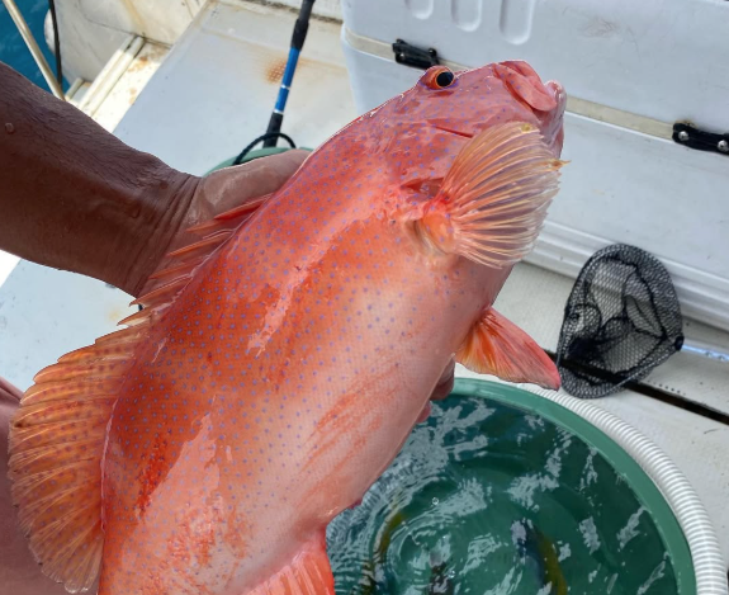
Q1. Does the camera see the surface at (349, 440) from a shorter distance than the black mesh net? Write 1 for yes and 0 for no.
A1. 1

Q2. whether the surface at (618, 333) is farther from the viewer than the surface at (637, 108)
Write 1 for yes and 0 for no.
A2. 1

Q3. The cooler latch at (415, 55): less than 80 cm from camera? Write 1 for yes and 0 for no.
A3. 0

Q4. how far apart the cooler latch at (415, 55) and the surface at (637, 108)
Use centimeters.
A4. 33 cm

Q5. Could you tell me how far apart the surface at (349, 440) and the black mesh net at (618, 322) really are in centimeters?
A5. 79 cm

Q6. If you measured straight from the surface at (618, 333) to the surface at (582, 447) with a ruler, what would you get in centimeters?
A6. 27 cm

Q7. Depth estimate for the surface at (582, 447), please. Use centimeters.
A7. 151 cm

